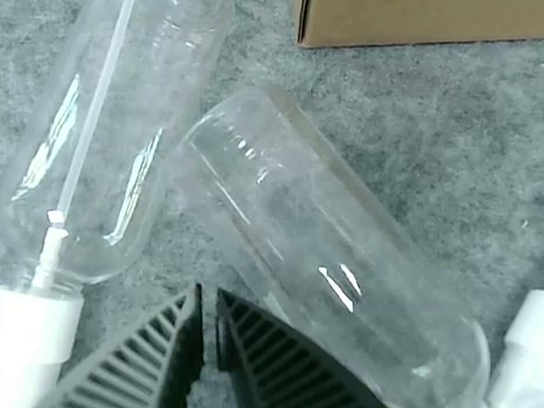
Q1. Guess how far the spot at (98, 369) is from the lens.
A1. 9.5 centimetres.

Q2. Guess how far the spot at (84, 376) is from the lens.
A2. 9.4 centimetres.

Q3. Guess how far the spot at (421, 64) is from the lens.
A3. 19.4 centimetres.

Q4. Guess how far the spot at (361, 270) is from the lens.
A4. 16.7 centimetres.

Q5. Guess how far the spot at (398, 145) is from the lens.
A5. 18.2 centimetres.

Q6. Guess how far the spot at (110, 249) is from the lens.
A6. 17.0 centimetres.

